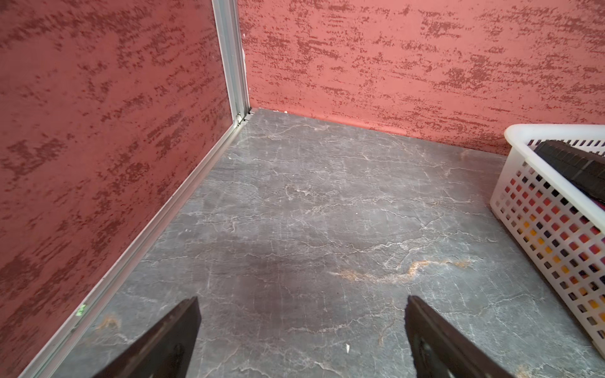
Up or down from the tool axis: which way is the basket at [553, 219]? down
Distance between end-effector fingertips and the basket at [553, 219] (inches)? 11.6 inches
